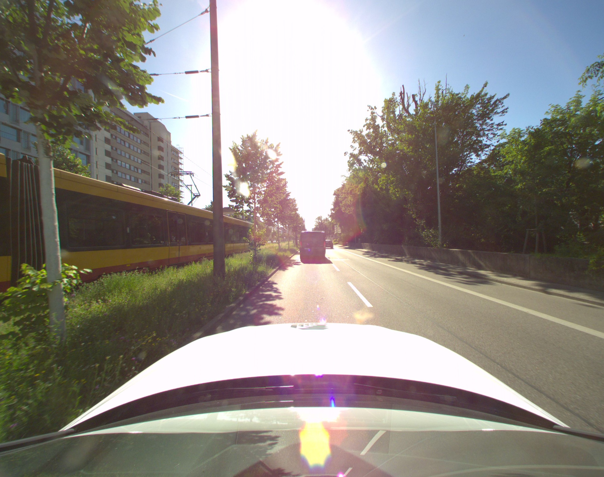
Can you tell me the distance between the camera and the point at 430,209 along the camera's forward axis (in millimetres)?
16075

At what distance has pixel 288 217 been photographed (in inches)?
881

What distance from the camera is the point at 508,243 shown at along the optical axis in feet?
38.0

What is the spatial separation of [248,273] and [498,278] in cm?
905

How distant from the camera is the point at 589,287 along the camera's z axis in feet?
19.5

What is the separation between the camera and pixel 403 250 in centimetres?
1802

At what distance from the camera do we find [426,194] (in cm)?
1644

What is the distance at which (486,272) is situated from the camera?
894 centimetres

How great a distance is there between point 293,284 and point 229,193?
742cm

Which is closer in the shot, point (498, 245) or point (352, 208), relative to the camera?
point (498, 245)

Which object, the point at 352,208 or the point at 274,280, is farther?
the point at 352,208

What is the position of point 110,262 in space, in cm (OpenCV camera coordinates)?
(-609, 77, 704)

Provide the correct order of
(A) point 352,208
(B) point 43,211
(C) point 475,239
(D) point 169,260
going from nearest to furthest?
(B) point 43,211
(D) point 169,260
(C) point 475,239
(A) point 352,208

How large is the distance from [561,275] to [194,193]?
56.4 feet

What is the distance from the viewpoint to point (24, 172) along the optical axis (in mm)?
5012

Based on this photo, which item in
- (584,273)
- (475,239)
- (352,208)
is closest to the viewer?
(584,273)

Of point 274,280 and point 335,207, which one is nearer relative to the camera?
point 274,280

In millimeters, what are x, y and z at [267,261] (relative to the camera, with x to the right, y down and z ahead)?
(-2066, 1282, 12100)

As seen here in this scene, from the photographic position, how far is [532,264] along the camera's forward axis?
7.50 metres

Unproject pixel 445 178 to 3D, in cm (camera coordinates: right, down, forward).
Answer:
(874, -365, 1418)

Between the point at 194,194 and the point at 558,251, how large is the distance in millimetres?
17362

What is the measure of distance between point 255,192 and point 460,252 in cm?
1086

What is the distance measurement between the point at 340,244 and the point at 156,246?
49465 mm
